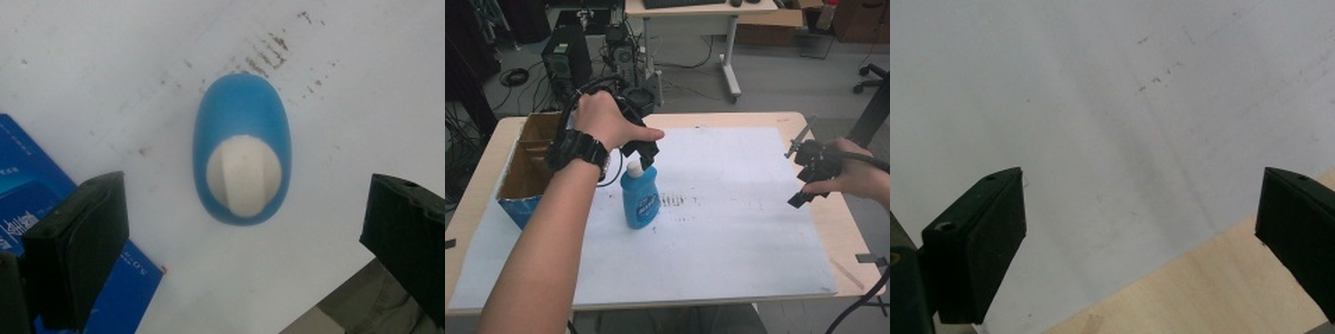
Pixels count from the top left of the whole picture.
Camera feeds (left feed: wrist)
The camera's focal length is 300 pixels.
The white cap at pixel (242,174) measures 32 mm across.
